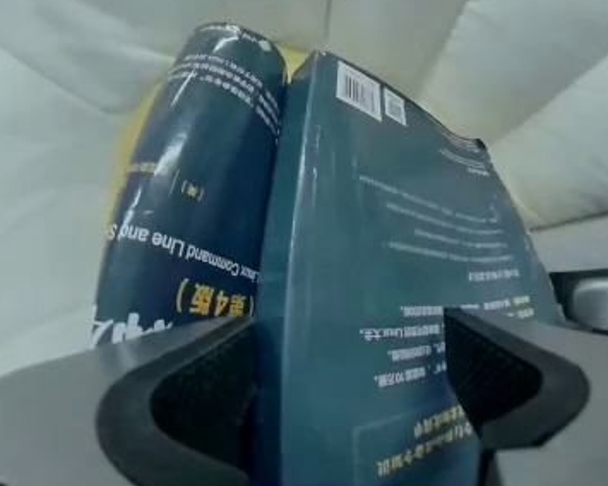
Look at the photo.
Prompt: If I'm looking through this camera, how far away is point x=403, y=255 (mm)? Digits only.
Response: 105

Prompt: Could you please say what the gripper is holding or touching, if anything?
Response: The gripper's jaws are around a dark blue-green book, though it isn't clear whether they are gripping it firmly.

Prompt: Who's closer to the camera, point x=314, y=38 or the book at x=381, y=291?
Response: book at x=381, y=291

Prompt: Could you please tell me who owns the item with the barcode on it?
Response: Sorry, the photo can't tell.

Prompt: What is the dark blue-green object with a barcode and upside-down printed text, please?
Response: It is a book, with text on its cover mentioning the Linux command line.

Prompt: Say the depth of point x=459, y=286. I need it in mm. Digits only.
Response: 110

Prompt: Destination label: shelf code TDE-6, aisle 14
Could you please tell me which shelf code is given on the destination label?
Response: Shelf code TDE-6.

